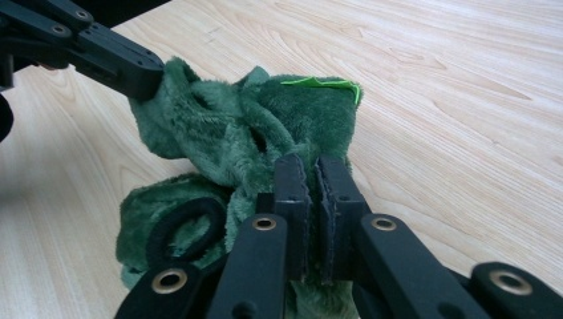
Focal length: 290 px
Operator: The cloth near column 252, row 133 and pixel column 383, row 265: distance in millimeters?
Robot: 84
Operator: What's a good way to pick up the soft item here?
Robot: Pinch a raised fold and lift gently.
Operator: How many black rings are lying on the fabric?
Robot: There is one black ring.
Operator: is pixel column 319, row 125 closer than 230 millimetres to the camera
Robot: Yep.
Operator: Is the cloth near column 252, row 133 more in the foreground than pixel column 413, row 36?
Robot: Yep.
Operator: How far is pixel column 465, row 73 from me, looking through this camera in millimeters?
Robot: 267
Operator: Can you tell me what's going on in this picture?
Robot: Black robotic grippers are at a crumpled, fuzzy green cloth on a light wood-grain surface, with a black ring resting on part of the cloth.
